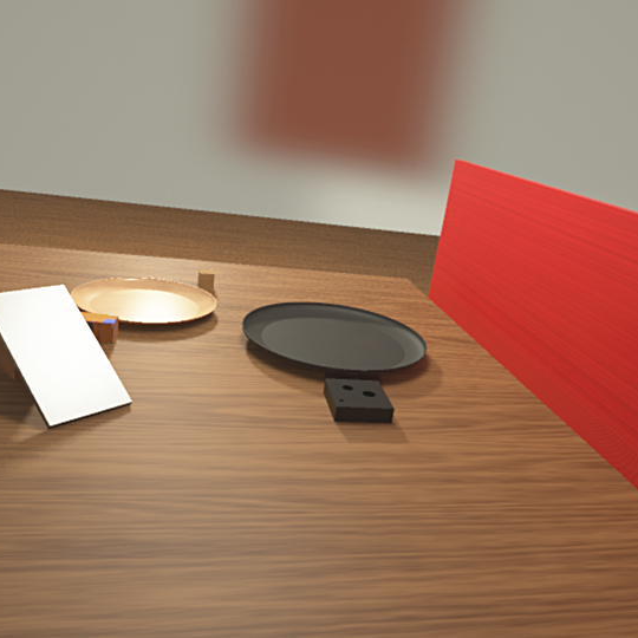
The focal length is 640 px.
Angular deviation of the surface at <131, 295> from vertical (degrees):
90
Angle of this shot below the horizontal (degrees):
19
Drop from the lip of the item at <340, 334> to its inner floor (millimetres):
17
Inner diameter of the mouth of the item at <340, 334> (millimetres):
276
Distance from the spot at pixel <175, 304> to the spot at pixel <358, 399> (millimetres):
414
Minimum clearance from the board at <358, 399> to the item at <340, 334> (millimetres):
26
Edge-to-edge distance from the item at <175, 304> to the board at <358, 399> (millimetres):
255
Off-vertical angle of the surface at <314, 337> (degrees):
90
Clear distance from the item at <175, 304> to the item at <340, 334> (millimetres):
55
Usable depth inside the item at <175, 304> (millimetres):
13
